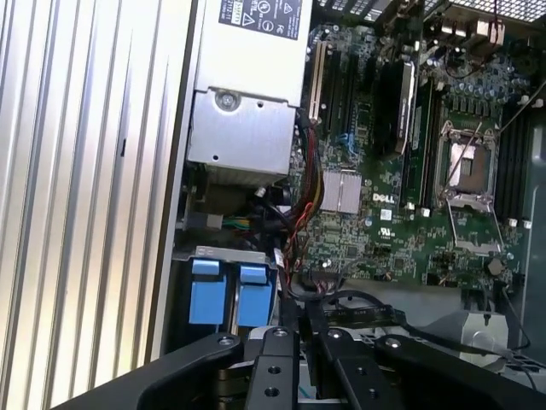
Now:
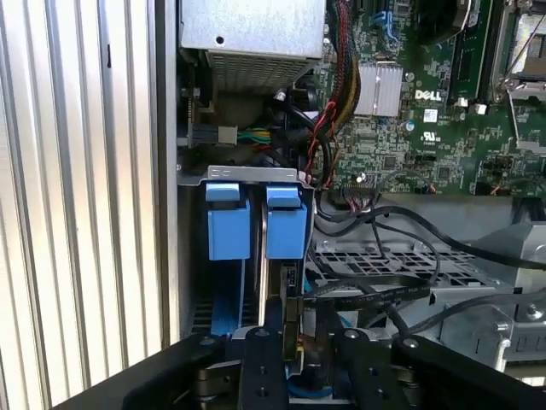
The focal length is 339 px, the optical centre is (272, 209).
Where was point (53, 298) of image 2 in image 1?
[29, 358]
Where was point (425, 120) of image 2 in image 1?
[381, 217]
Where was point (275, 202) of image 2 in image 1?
[247, 278]
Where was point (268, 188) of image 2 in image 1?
[242, 266]
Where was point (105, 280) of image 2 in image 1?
[84, 343]
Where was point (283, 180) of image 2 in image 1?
[255, 261]
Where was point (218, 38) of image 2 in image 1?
[214, 156]
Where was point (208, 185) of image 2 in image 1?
[195, 261]
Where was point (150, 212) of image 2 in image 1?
[137, 280]
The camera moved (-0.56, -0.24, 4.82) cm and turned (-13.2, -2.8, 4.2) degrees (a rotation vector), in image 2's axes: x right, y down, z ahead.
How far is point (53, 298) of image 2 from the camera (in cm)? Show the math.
Match in image 1: (29, 358)
Lens distortion: small
With the camera's turn undone = (29, 358) rotated by (13.2, 2.8, -4.2) degrees = (77, 284)
Shift in x = 77 - 53 = 24 px
Pixels from centre = 77 - 272 = -195 px
Depth = (focal length * move right - pixels from centre * move ahead) / shift = (339 * (-0.56) - (-195) * 4.82) / 24 = (-189.84 - (-939.9)) / 24 = 750.06 / 24 = 31.3 cm
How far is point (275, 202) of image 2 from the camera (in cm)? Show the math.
Match in image 1: (247, 278)
Lens distortion: small
With the camera's turn undone = (247, 278) rotated by (13.2, 2.8, -4.2) degrees = (266, 200)
Shift in x = 266 - 275 = -9 px, too small to triangulate
Estimated depth ~ 16.8 cm
